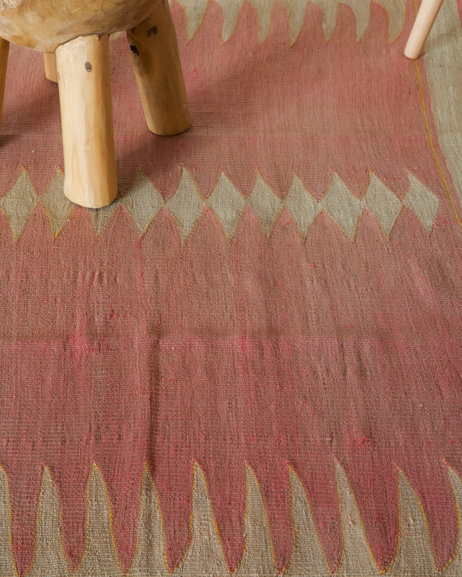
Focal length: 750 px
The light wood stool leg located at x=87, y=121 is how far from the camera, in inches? The depth is 39.5 in.
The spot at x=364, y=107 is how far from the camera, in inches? The depth is 48.3 in.
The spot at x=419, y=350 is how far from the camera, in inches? The depth is 38.5 in.
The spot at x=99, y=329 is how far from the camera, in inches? The depth is 38.3 in.
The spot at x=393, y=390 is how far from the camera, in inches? The depth is 37.3 in.
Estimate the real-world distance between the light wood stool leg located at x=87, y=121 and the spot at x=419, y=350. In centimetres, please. roughly 53.7 cm
